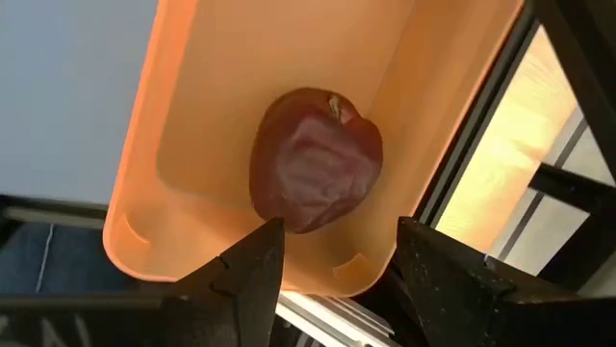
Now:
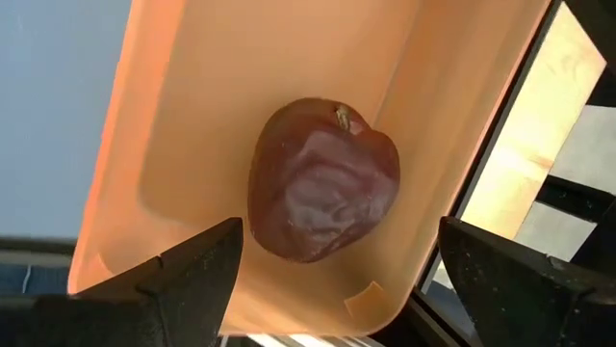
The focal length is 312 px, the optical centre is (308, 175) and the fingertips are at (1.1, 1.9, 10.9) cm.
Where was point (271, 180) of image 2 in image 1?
[267, 159]
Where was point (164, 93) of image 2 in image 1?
[178, 82]
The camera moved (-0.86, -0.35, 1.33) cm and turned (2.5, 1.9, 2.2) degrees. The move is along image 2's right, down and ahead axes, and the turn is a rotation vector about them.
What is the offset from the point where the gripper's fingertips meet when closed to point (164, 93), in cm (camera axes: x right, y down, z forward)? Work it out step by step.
Same point in image 1: (178, 82)
Lens distortion: small
With the camera's turn undone = (178, 82) rotated by (-2.5, -1.9, -2.2) degrees = (164, 101)
Parallax in y = 101 - 93 = 8 px, too small to triangulate
Depth by eye ~ 12.5 cm
Right of the camera = (x - centre x) * depth / focal length = (164 - 308) * 12.5 / 312 = -5.8 cm
Down from the camera = (y - centre y) * depth / focal length = (93 - 175) * 12.5 / 312 = -3.3 cm
Offset = (right, down, depth) - fingertips = (-5.8, -3.3, 12.5) - (1.1, 1.9, 10.9) = (-6.9, -5.2, 1.6) cm
If I closed now, would that point be between the fingertips? no
